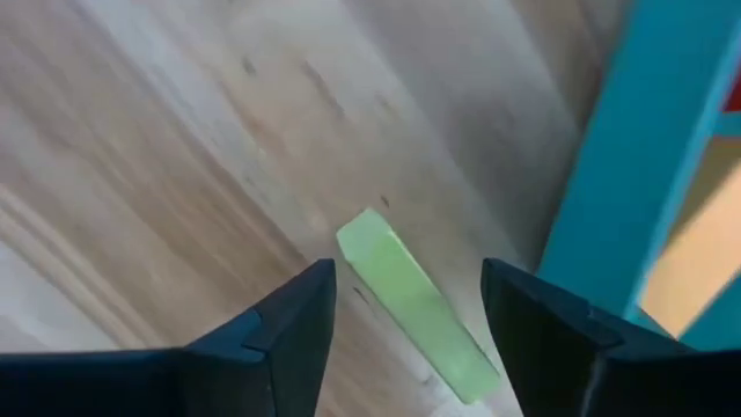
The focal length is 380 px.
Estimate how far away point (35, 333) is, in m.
0.116
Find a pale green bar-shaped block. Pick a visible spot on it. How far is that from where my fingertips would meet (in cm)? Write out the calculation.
Where the fingertips would meet: at (414, 274), depth ≈ 10.9 cm
Pale green bar-shaped block: at (413, 306), depth ≈ 10.6 cm
Forward = object depth − fingertip depth = 10.6 − 10.9 = -0.3 cm
Right of the fingertips ≈ -0.1 cm
Down from the fingertips ≈ 0.8 cm
Straight-line distance = √(forward² + right² + down²) = √((-0.3)² + (-0.1)² + 0.8²) = 0.9 cm
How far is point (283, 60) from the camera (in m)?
0.114
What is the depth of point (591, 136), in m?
0.127
